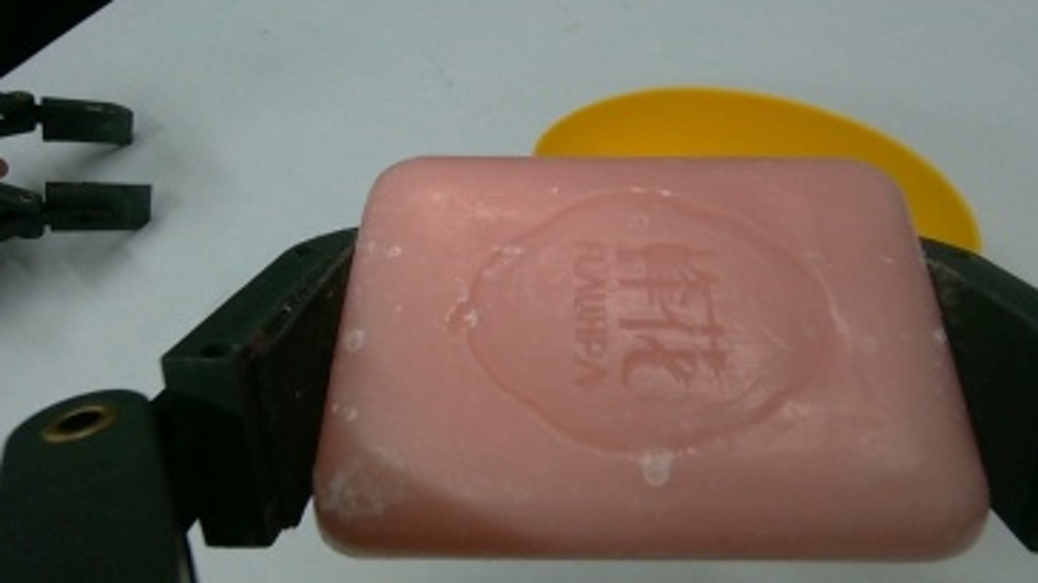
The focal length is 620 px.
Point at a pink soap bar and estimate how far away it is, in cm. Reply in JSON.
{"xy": [644, 376], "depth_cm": 7.0}
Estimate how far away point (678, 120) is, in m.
0.208
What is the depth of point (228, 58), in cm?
38.6
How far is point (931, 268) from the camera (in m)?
0.082
